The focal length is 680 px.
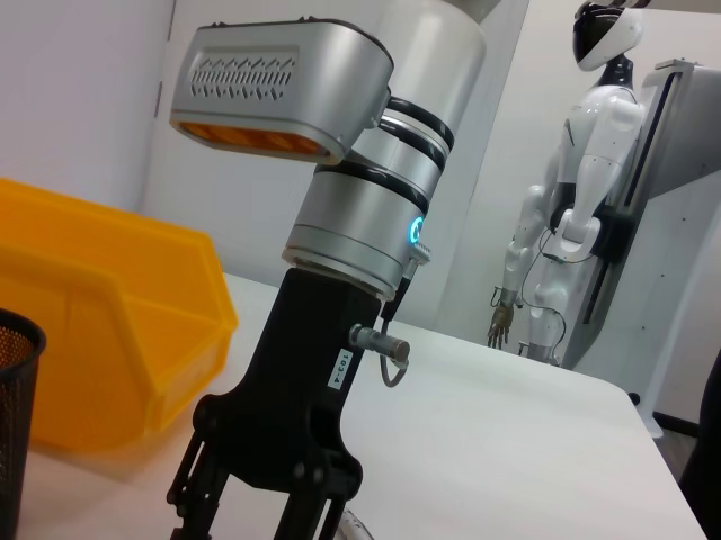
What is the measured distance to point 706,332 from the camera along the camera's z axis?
248.8 centimetres

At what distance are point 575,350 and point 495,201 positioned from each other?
699 mm

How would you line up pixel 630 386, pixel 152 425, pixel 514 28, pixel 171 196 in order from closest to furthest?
pixel 152 425 → pixel 514 28 → pixel 171 196 → pixel 630 386

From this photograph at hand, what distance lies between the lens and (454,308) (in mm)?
2643

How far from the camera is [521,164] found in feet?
8.068

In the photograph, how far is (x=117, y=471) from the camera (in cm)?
40.8

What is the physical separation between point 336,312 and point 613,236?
5.974 feet

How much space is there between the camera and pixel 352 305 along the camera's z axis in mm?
282

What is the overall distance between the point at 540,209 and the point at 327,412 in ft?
6.685

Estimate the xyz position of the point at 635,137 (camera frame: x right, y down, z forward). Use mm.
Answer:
(719, -343, 1755)

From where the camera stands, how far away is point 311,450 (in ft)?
0.873

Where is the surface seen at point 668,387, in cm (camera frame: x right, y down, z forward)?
(117.1, 42.6, 256.4)

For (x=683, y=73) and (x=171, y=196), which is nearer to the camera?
(x=171, y=196)

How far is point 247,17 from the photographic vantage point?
814mm

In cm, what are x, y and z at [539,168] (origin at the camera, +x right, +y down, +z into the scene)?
(66.4, -37.3, 244.9)

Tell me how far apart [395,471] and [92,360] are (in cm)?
21.9

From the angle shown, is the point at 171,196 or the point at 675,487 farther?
the point at 171,196

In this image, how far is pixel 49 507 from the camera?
36.4 centimetres

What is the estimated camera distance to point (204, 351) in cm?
45.8

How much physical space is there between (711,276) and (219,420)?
2518 mm

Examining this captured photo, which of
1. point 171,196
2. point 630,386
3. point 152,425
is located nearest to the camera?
point 152,425

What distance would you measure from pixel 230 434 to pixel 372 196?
11.5 centimetres

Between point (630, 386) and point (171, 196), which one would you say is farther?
point (630, 386)
